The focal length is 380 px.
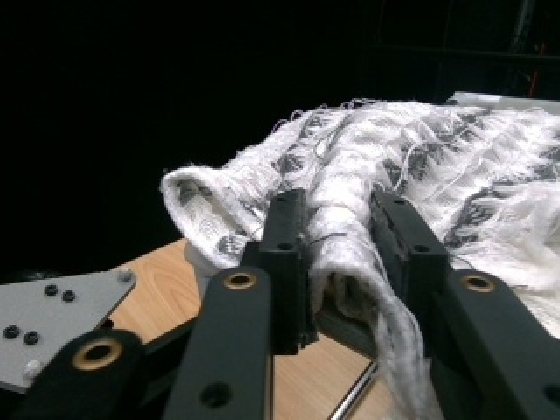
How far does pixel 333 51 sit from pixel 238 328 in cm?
142.5

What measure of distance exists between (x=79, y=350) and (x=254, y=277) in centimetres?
3.0

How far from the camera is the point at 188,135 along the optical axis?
1.099 meters

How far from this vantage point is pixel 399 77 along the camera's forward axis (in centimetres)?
143.0

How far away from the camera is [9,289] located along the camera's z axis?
0.157m

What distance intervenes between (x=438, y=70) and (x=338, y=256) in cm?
145.0

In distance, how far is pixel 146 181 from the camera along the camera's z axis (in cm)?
105.6

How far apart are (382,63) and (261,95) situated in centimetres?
54.3

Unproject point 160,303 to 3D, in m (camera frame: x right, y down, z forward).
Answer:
(-0.122, 0.096, 0.396)

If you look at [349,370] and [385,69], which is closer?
[349,370]

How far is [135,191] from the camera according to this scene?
3.427 feet

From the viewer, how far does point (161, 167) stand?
107.5 cm

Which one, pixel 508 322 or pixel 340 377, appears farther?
pixel 340 377

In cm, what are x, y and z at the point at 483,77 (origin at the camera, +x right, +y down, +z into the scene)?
(82.0, -53.3, 147.0)

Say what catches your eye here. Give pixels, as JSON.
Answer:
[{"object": "cloth", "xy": [461, 175]}]

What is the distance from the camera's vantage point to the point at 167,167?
1.085 meters

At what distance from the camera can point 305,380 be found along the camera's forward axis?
0.298 m

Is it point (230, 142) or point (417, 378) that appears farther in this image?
point (230, 142)
